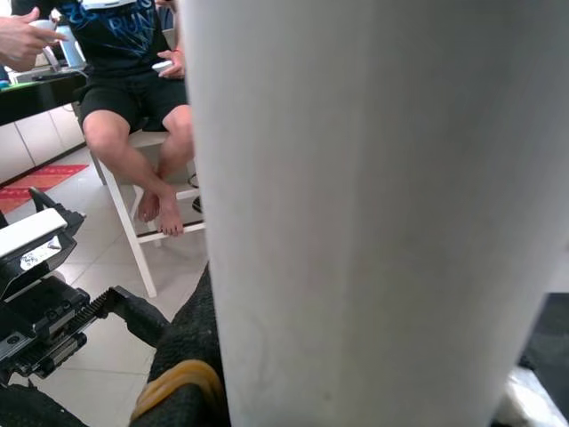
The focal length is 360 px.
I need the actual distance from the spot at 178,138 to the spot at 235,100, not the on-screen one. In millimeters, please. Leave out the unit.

1068

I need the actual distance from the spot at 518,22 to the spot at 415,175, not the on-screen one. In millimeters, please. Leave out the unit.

18

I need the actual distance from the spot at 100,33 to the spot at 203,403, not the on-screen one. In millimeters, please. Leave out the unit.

1212

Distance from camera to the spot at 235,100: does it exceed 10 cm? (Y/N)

N

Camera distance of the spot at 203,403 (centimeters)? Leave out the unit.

6

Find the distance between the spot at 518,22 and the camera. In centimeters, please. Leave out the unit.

4

